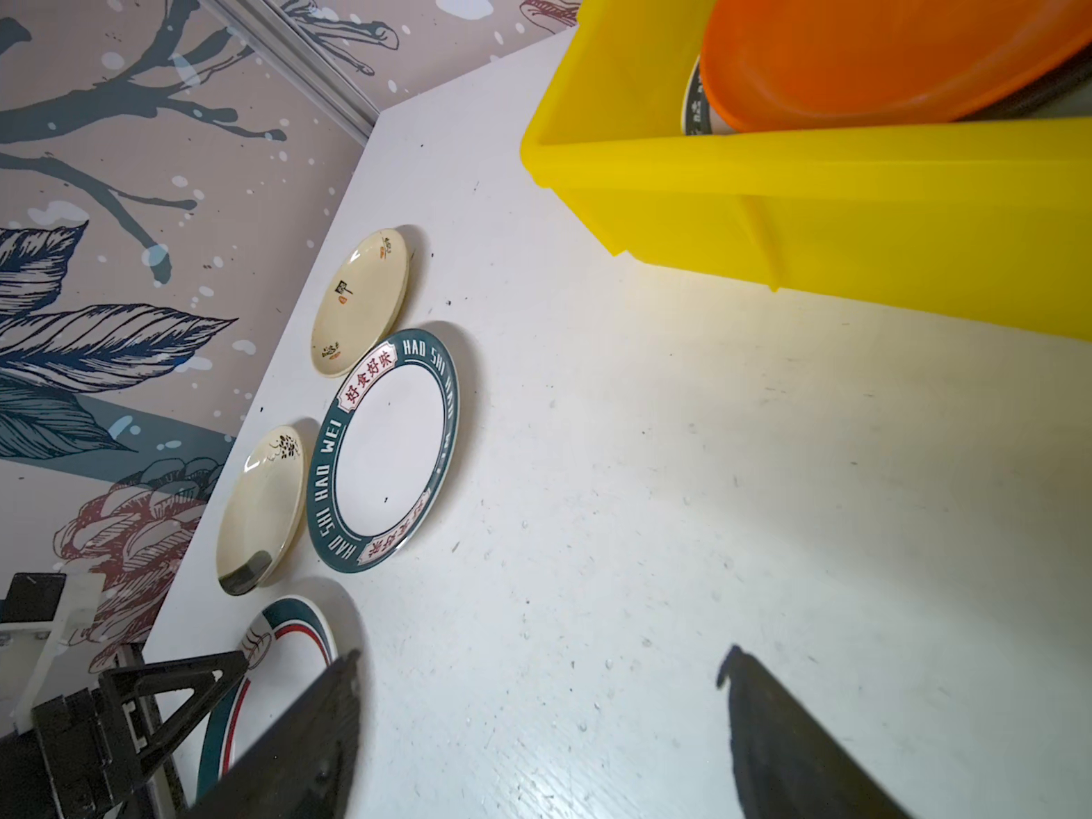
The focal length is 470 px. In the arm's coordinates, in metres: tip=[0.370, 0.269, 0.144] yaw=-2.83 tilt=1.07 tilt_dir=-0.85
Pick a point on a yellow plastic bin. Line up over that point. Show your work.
Yellow plastic bin: at (1040, 224)
Going straight down, the gripper lands at: (736, 676)
Gap right in the image ~ 0.115 m
Gap up in the image ~ 0.097 m
Image right, in the arm's axes = (cos(yaw), sin(yaw)) = (cos(-2.83), sin(-2.83)) = (-0.952, -0.307)
Image up, in the arm's axes = (-sin(yaw), cos(yaw)) = (0.307, -0.952)
Move = gap right * image right + gap up * image up = 0.115 * (-0.952, -0.307) + 0.097 * (0.307, -0.952) = (-0.080, -0.128) m
Target = tip + move = (0.370, 0.269) + (-0.080, -0.128) = (0.290, 0.141) m
Length of the move = sqrt((-0.080)**2 + (-0.128)**2) = 0.151 m
Lined up before moving (within 0.02 m)? 0.151 >= 0.02, so no
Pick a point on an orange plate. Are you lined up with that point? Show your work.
Orange plate: at (799, 62)
Going straight down, the gripper lands at: (736, 676)
Gap right in the image ~ 0.084 m
Gap up in the image ~ 0.214 m
Image right, in the arm's axes = (cos(yaw), sin(yaw)) = (cos(-2.83), sin(-2.83)) = (-0.952, -0.307)
Image up, in the arm's axes = (-sin(yaw), cos(yaw)) = (0.307, -0.952)
Move = gap right * image right + gap up * image up = 0.084 * (-0.952, -0.307) + 0.214 * (0.307, -0.952) = (-0.014, -0.230) m
Target = tip + move = (0.370, 0.269) + (-0.014, -0.230) = (0.356, 0.039) m
Length of the move = sqrt((-0.014)**2 + (-0.230)**2) = 0.230 m
Lined up (within 0.02 m)? 0.230 >= 0.02, so no
